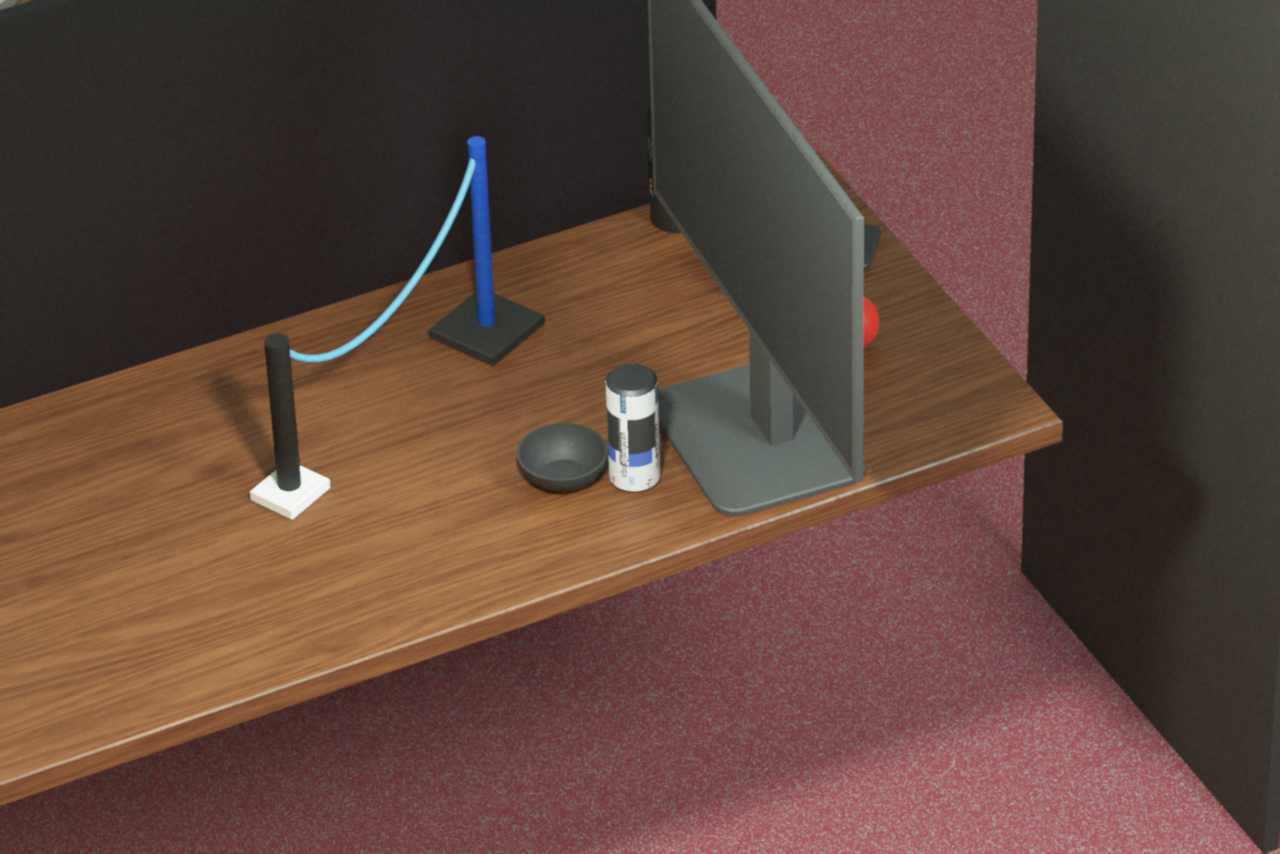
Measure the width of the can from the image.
About 5 cm.

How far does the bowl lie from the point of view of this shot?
I'd say 527 cm.

